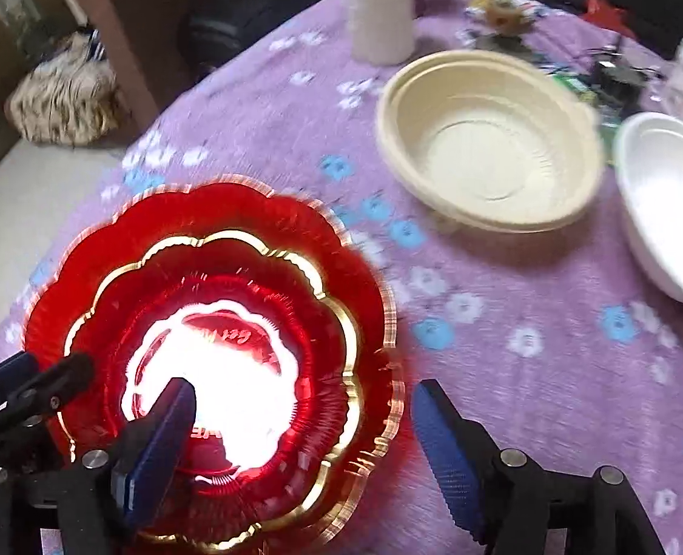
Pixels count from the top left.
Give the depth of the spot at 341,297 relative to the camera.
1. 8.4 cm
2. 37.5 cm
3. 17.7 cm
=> 3
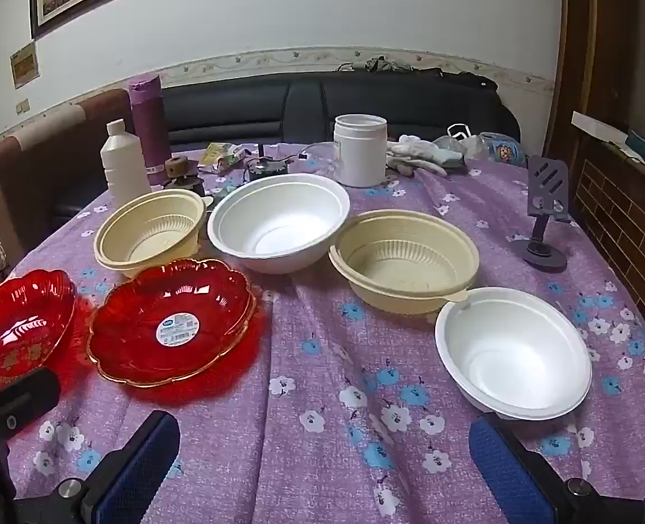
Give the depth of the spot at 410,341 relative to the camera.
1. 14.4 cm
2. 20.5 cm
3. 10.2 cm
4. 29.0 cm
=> 4
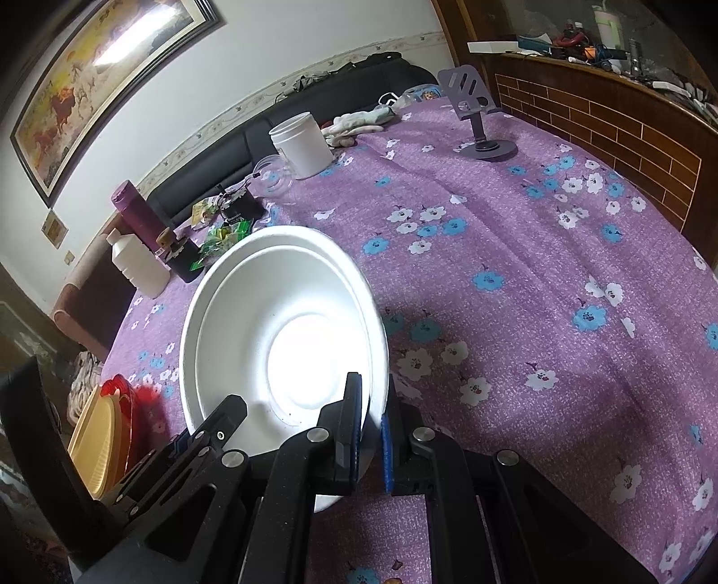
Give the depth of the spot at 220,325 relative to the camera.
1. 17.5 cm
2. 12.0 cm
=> 1
